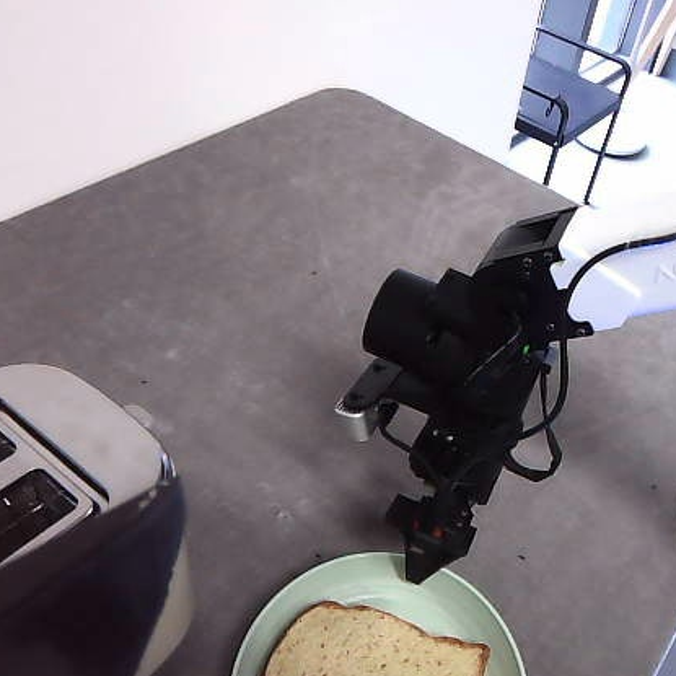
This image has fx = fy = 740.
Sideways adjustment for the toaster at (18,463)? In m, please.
0.230 m to the left, roughly.
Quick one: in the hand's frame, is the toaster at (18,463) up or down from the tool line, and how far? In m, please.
The TCP, moving up or down in the gripper's own frame to center on the toaster at (18,463), needs to go 0.130 m down.
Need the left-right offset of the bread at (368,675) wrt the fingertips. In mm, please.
For the bread at (368,675): 49 mm to the left.
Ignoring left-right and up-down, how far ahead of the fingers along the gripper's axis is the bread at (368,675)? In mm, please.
The bread at (368,675): 298 mm.
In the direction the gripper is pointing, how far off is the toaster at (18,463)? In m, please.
The toaster at (18,463): 0.255 m.
